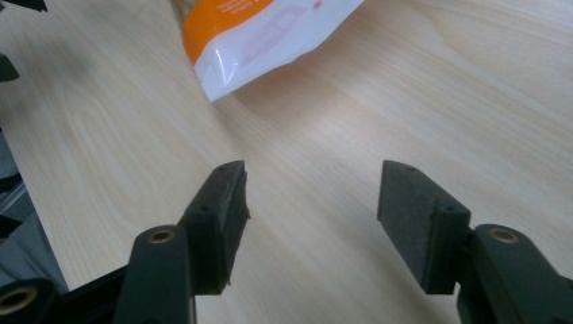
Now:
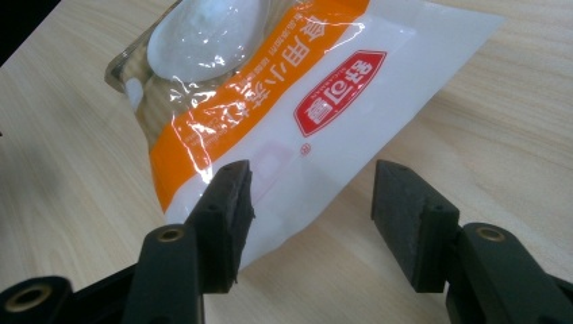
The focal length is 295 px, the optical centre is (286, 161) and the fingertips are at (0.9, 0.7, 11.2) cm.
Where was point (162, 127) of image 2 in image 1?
[196, 0]
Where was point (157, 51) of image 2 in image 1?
out of view
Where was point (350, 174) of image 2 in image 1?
[351, 8]
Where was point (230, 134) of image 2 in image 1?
[254, 5]
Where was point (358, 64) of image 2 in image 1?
out of view
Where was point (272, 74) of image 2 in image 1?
out of view
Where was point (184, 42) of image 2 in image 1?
out of view
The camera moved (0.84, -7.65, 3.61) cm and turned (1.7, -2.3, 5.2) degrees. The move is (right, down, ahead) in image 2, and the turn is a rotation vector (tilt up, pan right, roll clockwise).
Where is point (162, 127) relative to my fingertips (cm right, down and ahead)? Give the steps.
Match in image 1: (196, 0)
Lens distortion: small
Corrected for the turn = (196, 0) rotated by (-1.7, 2.3, -5.2) degrees = (197, 21)
Disparity in y = 21 - 127 = -106 px
Pixels from centre = 21 - 161 = -140 px
Depth = (focal length × move down - pixels from centre × move ahead) / disparity = (295 × (-7.65) - (-140) × 3.61) / (-106) = (-2256.75 - (-505.4)) / (-106) = -1751.35 / (-106) = 16.5 cm
Right of the camera = (x - centre x) × depth / focal length = (162 - 286) × 16.5 / 295 = -6.9 cm
Down from the camera = (y - centre y) × depth / focal length = (127 - 161) × 16.5 / 295 = -1.9 cm
From the fingertips = (right, down, depth) - fingertips = (-6.9, -1.9, 16.5) - (0.9, 0.7, 11.2) = (-7.8, -2.6, 5.3) cm
Between the fingers? no
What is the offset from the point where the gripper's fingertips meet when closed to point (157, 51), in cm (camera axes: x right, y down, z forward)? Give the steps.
Match in image 1: out of view, so can't triangulate
Estimated depth ≈ 18.8 cm
Right of the camera = (x - centre x) × depth / focal length = (157 - 286) × 18.8 / 295 = -8.2 cm
Down from the camera = (y - centre y) × depth / focal length = (51 - 161) × 18.8 / 295 = -7.0 cm
From the fingertips = (right, down, depth) - fingertips = (-8.2, -7.0, 18.8) - (0.9, 0.7, 11.2) = (-9.1, -7.7, 7.6) cm
Between the fingers? no
